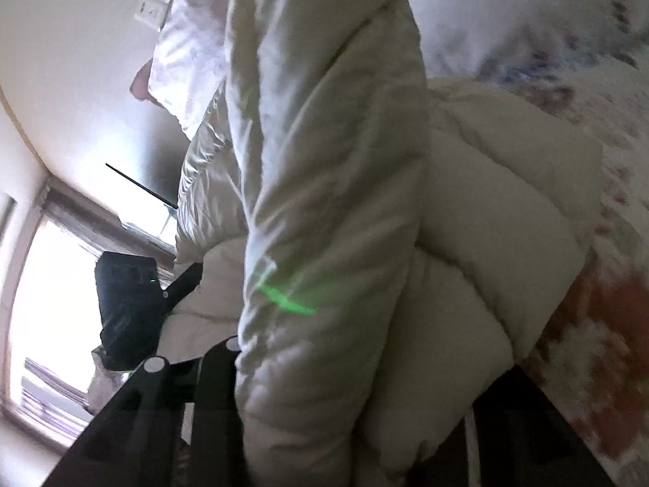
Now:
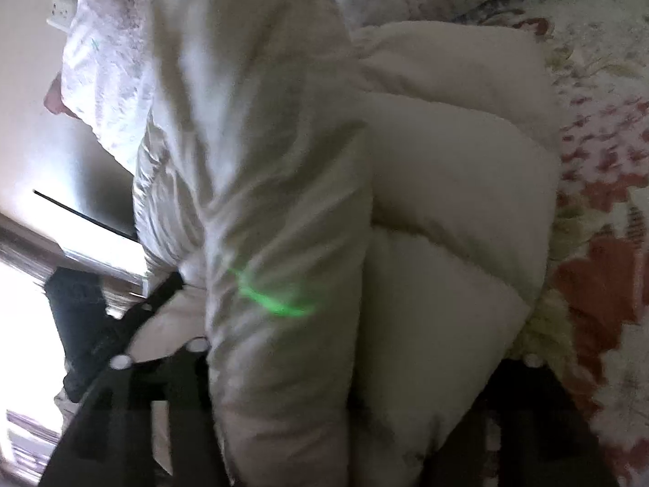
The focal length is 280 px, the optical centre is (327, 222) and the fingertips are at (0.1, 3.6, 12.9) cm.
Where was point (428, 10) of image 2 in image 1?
[477, 77]
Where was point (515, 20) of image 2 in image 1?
[551, 87]
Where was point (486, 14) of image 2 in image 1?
[526, 78]
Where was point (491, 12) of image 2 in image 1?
[531, 76]
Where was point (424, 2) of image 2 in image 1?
[475, 71]
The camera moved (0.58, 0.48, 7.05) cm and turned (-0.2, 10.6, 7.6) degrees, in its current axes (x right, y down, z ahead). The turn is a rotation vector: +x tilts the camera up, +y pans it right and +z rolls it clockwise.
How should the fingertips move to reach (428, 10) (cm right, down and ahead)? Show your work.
Same point in image 1: (477, 77)
Lens distortion: too large to triangulate
Estimated depth: about 14.3 cm
Right of the camera: about 7.0 cm
Down from the camera: about -14.7 cm
From the fingertips = (right, down, depth) - fingertips = (7.0, -14.7, 14.3) - (0.1, 3.6, 12.9) = (6.9, -18.3, 1.4) cm
If I closed now, would that point be between the fingertips? no
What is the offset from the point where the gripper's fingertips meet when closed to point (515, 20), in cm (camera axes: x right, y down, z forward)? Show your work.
Same point in image 1: (551, 87)
Lens distortion: too large to triangulate
Estimated depth: about 12.7 cm
Right of the camera: about 13.7 cm
Down from the camera: about -14.7 cm
From the fingertips = (right, down, depth) - fingertips = (13.7, -14.7, 12.7) - (0.1, 3.6, 12.9) = (13.6, -18.3, -0.2) cm
If I closed now, would that point be between the fingertips? no
